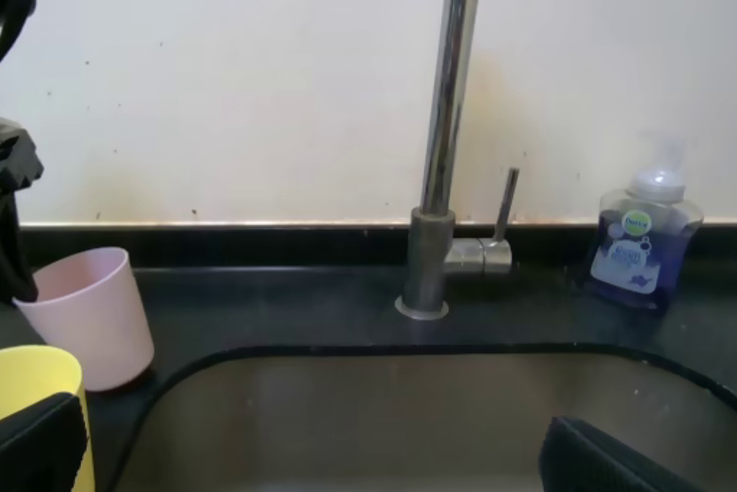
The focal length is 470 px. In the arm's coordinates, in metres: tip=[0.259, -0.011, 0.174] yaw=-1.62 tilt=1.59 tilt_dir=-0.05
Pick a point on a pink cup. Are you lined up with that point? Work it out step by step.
Pink cup: at (88, 318)
Where the gripper would land, going straight down: below the picture
Offset right in the picture ≈ -0.145 m
Offset up in the picture ≈ 0.171 m
Picture right, in the arm's axes = (cos(yaw), sin(yaw)) = (cos(-1.62), sin(-1.62)) = (-0.049, -0.999)
Picture up, in the arm's axes = (-sin(yaw), cos(yaw)) = (0.999, -0.049)
Move = offset right × picture right + offset up × picture up = -0.145 × (-0.049, -0.999) + 0.171 × (0.999, -0.049) = (0.178, 0.136) m
Goal = tip + move = (0.259, -0.011) + (0.178, 0.136) = (0.437, 0.125) m
Length of the move = √(0.178² + 0.136²) = 0.224 m
Lined up (within 0.02 m)? 0.224 ≥ 0.02, so no
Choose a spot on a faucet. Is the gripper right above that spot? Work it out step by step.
Faucet: at (444, 159)
Where the gripper would land, going straight down: below the picture
Offset right in the picture ≈ 0.100 m
Offset up in the picture ≈ 0.304 m
Picture right, in the arm's axes = (cos(yaw), sin(yaw)) = (cos(-1.62), sin(-1.62)) = (-0.049, -0.999)
Picture up, in the arm's axes = (-sin(yaw), cos(yaw)) = (0.999, -0.049)
Move = offset right × picture right + offset up × picture up = 0.100 × (-0.049, -0.999) + 0.304 × (0.999, -0.049) = (0.299, -0.115) m
Goal = tip + move = (0.259, -0.011) + (0.299, -0.115) = (0.558, -0.126) m
Length of the move = √(0.299² + (-0.115)²) = 0.320 m
Lined up (within 0.02 m)? 0.320 ≥ 0.02, so no
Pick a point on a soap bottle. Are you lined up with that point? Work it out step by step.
Soap bottle: at (642, 237)
Where the gripper would land, going straight down: below the picture
Offset right in the picture ≈ 0.291 m
Offset up in the picture ≈ 0.324 m
Picture right, in the arm's axes = (cos(yaw), sin(yaw)) = (cos(-1.62), sin(-1.62)) = (-0.049, -0.999)
Picture up, in the arm's axes = (-sin(yaw), cos(yaw)) = (0.999, -0.049)
Move = offset right × picture right + offset up × picture up = 0.291 × (-0.049, -0.999) + 0.324 × (0.999, -0.049) = (0.309, -0.307) m
Goal = tip + move = (0.259, -0.011) + (0.309, -0.307) = (0.568, -0.318) m
Length of the move = √(0.309² + (-0.307)²) = 0.436 m
Lined up (within 0.02 m)? 0.436 ≥ 0.02, so no
